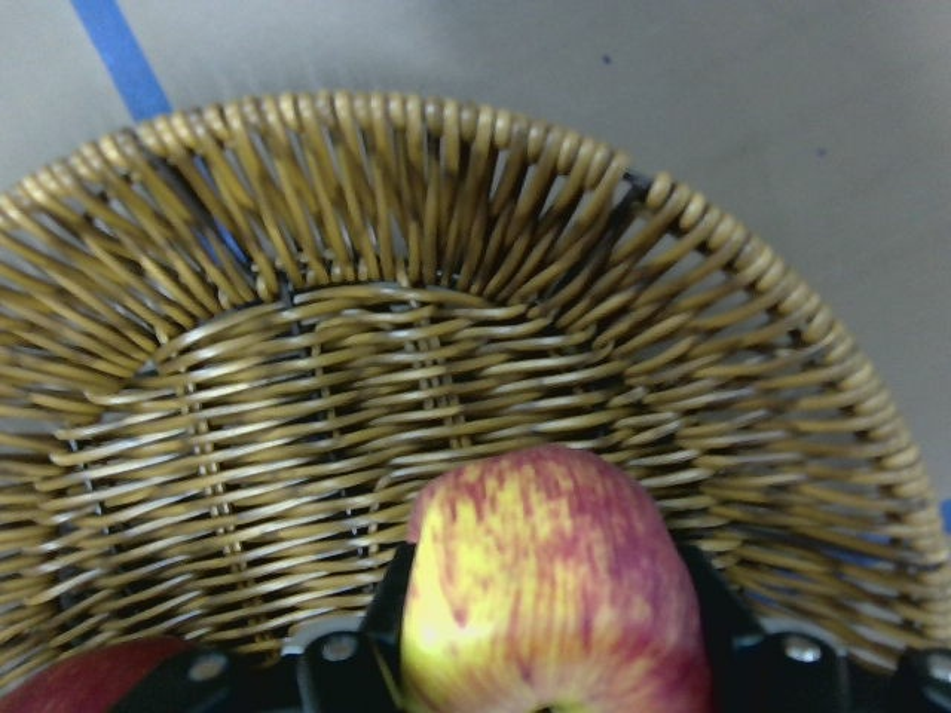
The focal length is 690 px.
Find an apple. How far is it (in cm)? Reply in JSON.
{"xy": [553, 600], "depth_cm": 10.6}
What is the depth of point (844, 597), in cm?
17.3
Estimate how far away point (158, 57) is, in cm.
16.7
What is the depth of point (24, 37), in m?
0.166
